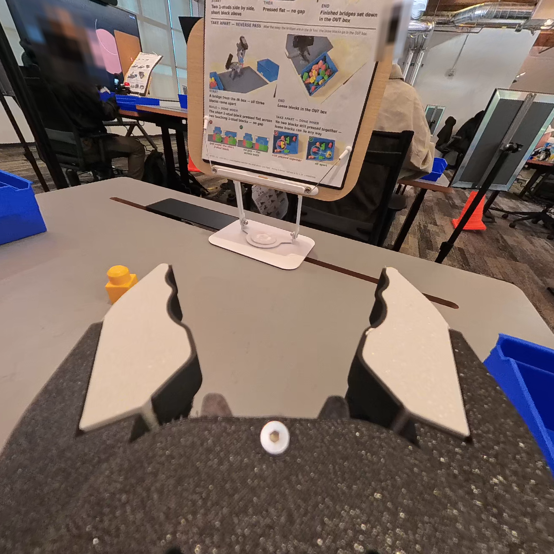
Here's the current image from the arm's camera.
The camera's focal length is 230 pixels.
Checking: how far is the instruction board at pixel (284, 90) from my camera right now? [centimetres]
38.1 cm

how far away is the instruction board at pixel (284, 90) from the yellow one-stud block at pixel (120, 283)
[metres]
0.399 m

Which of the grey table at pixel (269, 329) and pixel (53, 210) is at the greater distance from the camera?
pixel (53, 210)

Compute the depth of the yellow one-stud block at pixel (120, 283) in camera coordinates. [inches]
13.3 in

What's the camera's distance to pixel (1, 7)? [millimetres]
2692 mm

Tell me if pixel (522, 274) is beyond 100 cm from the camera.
yes

